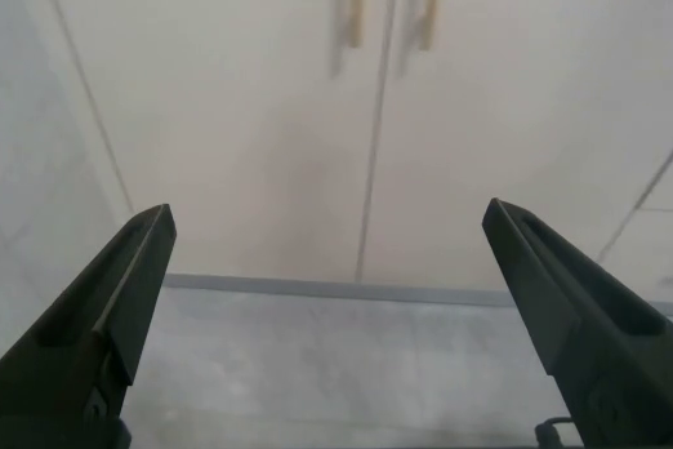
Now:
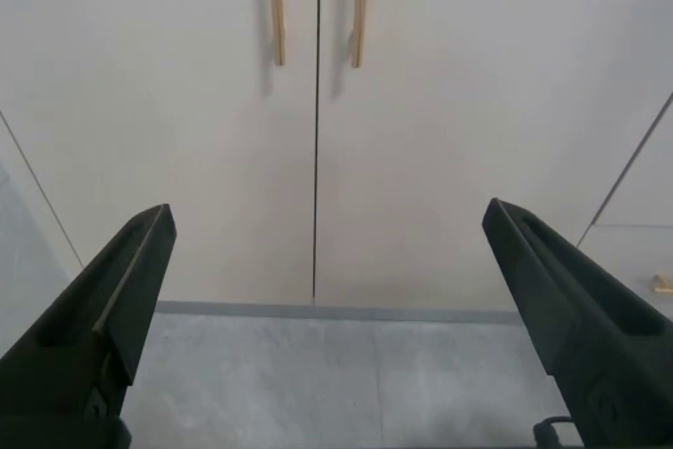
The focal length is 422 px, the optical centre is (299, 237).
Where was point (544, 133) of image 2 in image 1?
[596, 116]
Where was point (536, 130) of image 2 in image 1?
[588, 114]
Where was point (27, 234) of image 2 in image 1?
[96, 204]
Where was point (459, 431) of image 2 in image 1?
[497, 408]
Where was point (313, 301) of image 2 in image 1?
[356, 278]
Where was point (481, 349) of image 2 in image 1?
[517, 333]
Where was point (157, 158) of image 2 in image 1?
[226, 133]
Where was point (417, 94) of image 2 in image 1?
[477, 76]
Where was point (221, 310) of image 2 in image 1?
[264, 289]
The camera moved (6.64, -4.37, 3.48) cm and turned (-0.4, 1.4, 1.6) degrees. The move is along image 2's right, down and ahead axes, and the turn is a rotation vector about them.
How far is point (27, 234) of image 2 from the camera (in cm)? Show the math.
In image 1: (96, 204)
Lens distortion: small
Corrected for the turn = (96, 204) rotated by (0.4, -1.4, -1.6) degrees = (82, 207)
Parallax in x = 82 − 27 = 55 px
Pixels from centre = 82 − 299 = -217 px
Depth = (focal length × move right − pixels from centre × move ahead) / parallax = (422 × 6.64 − (-217) × 3.48) / 55 = (2802.08 − (-755.16)) / 55 = 3557.24 / 55 = 64.7 cm
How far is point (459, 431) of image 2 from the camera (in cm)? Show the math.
In image 1: (497, 408)
Lens distortion: small
Corrected for the turn = (497, 408) rotated by (0.4, -1.4, -1.6) degrees = (489, 397)
Parallax in y = 397 − 431 = -34 px
Pixels from centre = 397 − 237 = 160 px
Depth = (focal length × move down − pixels from centre × move ahead) / parallax = (422 × (-4.37) − 160 × 3.48) / (-34) = (-1844.14 − 556.8) / (-34) = -2400.94 / (-34) = 70.6 cm
